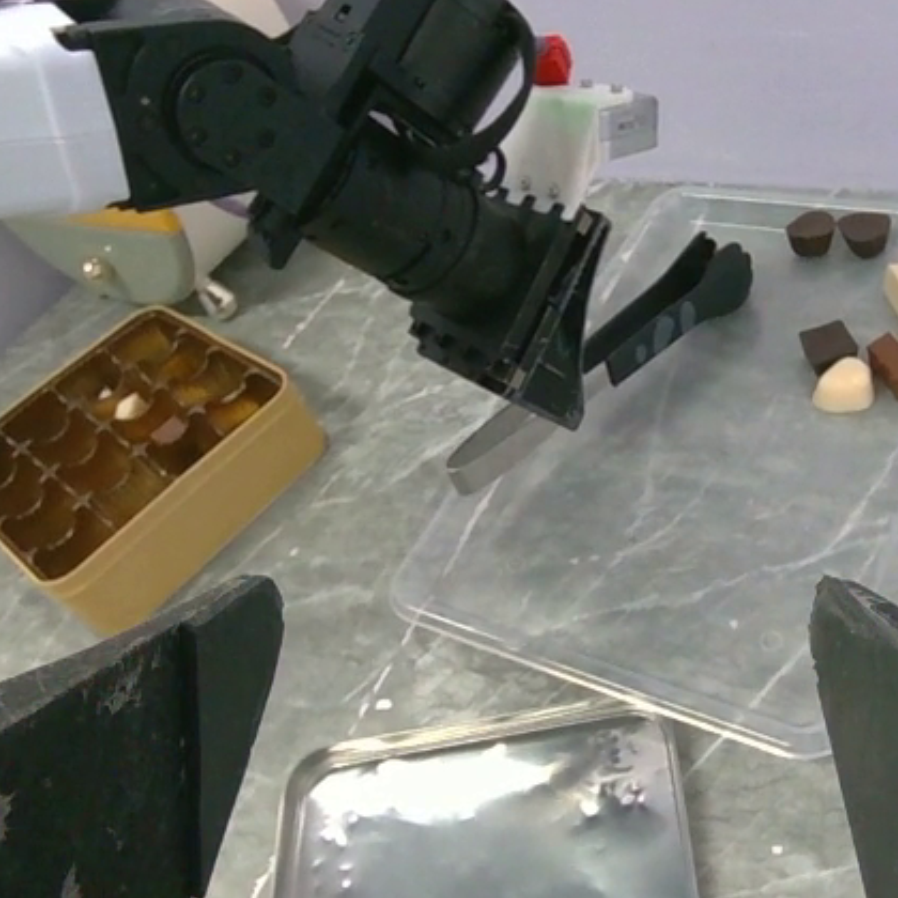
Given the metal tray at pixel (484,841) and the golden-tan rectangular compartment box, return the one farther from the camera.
The golden-tan rectangular compartment box
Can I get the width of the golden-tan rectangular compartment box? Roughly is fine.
18 centimeters
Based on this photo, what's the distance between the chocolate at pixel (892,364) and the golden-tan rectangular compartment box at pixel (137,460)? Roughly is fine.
44 centimeters
